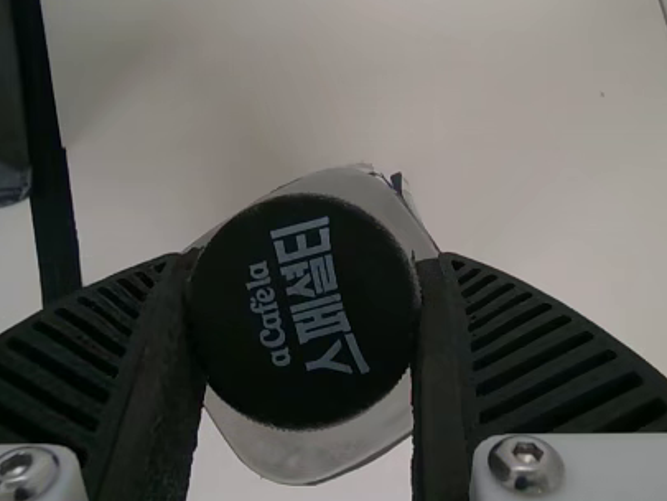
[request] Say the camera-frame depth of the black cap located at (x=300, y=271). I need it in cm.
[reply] approx. 10.3 cm
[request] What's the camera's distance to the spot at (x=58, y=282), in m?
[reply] approx. 0.301 m
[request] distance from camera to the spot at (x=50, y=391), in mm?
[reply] approx. 83 mm
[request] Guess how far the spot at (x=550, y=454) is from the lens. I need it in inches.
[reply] approx. 2.5 in
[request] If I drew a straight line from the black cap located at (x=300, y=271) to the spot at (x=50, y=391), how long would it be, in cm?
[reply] approx. 3.9 cm
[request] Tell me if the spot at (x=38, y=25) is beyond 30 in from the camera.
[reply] no
